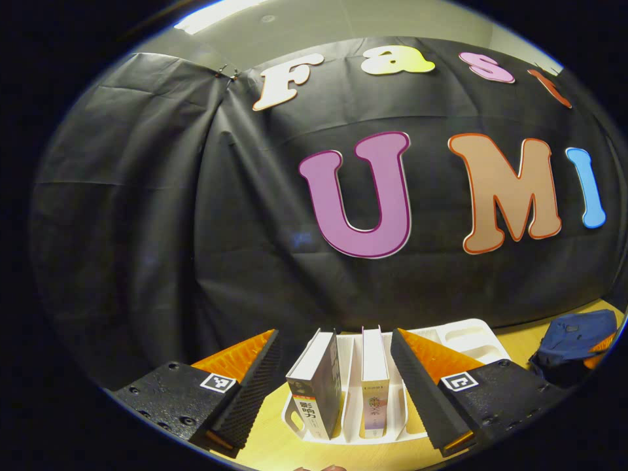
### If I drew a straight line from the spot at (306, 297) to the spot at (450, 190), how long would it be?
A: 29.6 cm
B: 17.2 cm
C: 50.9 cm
C

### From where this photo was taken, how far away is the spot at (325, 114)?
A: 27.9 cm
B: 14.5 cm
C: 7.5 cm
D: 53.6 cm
D

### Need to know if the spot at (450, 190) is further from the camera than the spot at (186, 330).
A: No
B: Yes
A

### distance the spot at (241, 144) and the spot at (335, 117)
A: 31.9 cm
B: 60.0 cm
A

